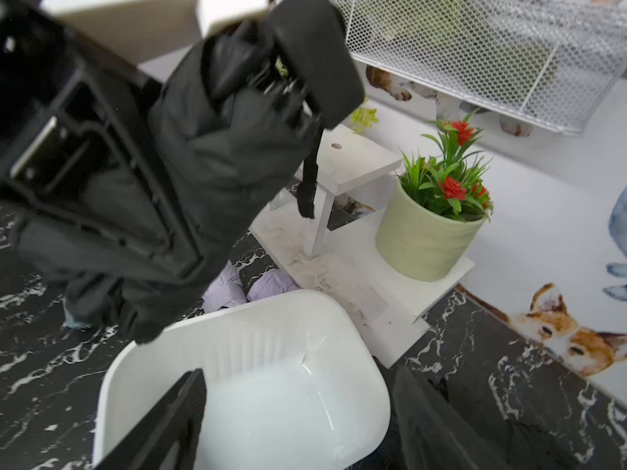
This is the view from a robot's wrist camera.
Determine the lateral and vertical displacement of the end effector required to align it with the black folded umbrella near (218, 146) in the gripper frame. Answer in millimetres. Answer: 35 to the left and 64 up
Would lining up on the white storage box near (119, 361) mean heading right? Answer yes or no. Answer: no
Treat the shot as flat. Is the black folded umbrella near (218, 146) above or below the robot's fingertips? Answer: above
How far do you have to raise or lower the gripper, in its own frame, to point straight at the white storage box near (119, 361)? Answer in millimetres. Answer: 127 down
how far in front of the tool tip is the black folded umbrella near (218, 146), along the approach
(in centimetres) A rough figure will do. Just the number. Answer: 5
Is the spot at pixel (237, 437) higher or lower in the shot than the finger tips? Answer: lower
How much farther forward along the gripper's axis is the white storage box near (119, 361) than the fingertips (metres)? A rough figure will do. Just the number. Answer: 0.11
